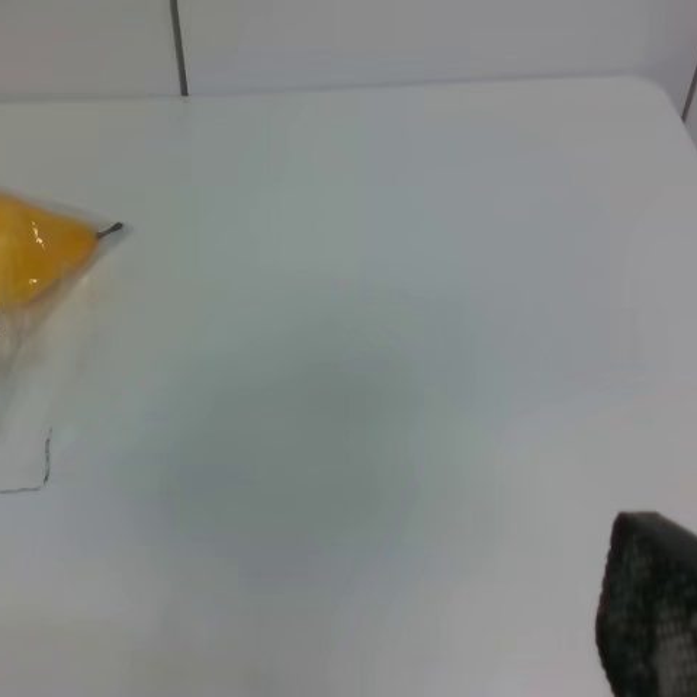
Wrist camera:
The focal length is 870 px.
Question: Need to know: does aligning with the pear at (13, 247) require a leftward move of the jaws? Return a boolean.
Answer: true

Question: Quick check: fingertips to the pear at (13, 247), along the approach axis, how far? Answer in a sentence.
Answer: Looking down the gripper's axis, the fingertips are behind the pear at (13, 247) by 42 cm.

